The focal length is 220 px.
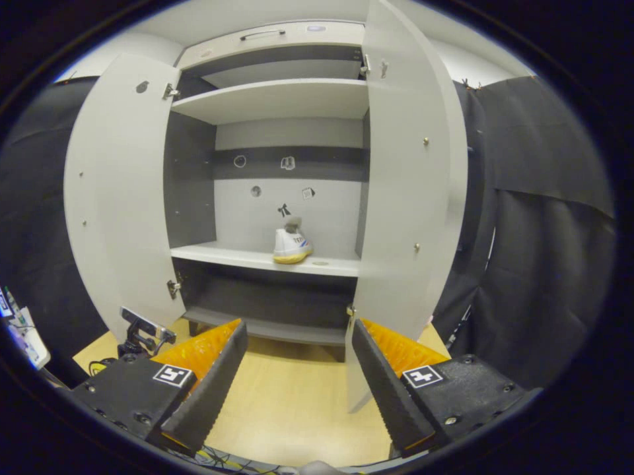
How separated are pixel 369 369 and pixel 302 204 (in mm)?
603

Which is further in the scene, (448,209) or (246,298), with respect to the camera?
(246,298)

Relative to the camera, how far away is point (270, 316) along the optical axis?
0.528 m

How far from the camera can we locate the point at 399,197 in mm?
215

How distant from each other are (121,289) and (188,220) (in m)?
0.304

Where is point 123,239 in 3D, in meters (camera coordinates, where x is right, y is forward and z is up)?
(-0.381, 0.284, -0.002)

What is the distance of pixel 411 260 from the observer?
6.91 inches

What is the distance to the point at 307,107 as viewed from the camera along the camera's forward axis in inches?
18.47

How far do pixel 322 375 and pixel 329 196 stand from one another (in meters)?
0.591

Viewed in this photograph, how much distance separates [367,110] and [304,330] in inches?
26.73

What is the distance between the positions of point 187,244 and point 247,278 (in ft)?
0.939

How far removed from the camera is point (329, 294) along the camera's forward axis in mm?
670

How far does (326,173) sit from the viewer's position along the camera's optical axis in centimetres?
62.3

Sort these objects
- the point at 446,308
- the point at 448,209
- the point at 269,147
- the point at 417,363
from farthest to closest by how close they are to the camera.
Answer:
the point at 446,308 > the point at 269,147 > the point at 448,209 > the point at 417,363

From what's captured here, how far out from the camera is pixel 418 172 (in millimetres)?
164

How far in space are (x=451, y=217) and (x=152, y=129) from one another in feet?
1.841

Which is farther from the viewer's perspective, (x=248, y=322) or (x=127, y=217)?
(x=248, y=322)

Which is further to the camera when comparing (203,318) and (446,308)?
(446,308)

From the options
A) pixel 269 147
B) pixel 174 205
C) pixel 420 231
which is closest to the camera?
pixel 420 231

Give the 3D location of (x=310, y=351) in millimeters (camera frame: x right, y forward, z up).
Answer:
(-11, 537, -383)

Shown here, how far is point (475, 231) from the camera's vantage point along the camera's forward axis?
2.694ft

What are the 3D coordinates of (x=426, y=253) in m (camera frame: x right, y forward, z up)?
(0.086, 0.149, -0.014)

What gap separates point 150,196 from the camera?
353 millimetres
